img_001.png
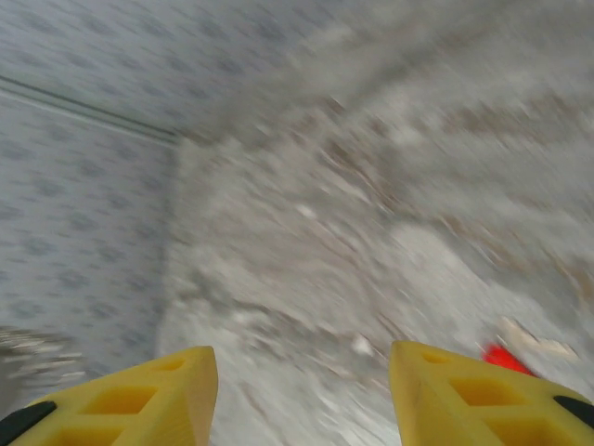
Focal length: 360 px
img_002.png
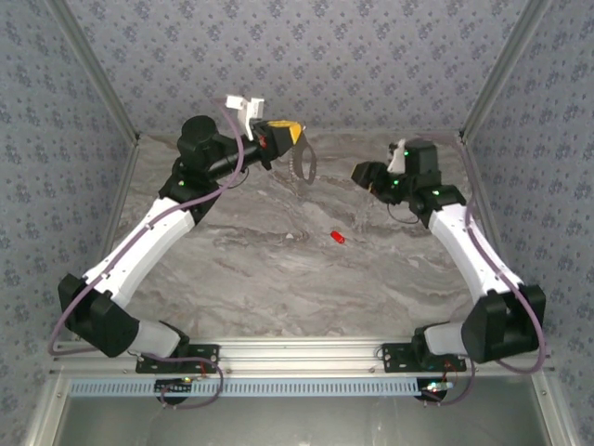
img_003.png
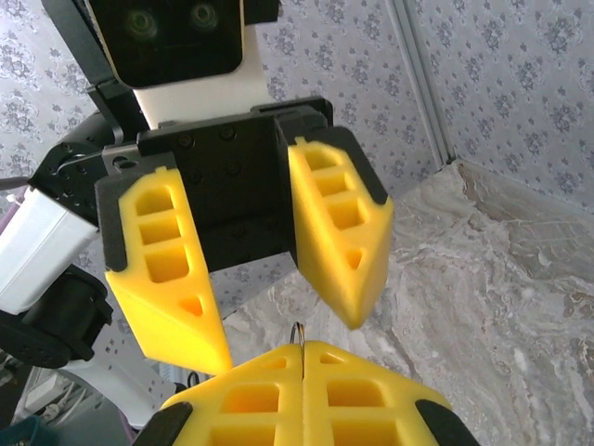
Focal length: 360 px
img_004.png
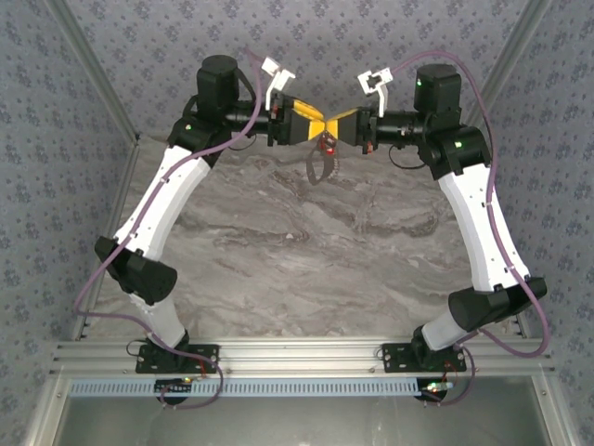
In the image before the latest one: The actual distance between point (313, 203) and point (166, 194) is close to 2 inches.
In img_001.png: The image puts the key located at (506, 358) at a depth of 11 inches.
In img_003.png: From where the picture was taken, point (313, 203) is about 5 inches away.
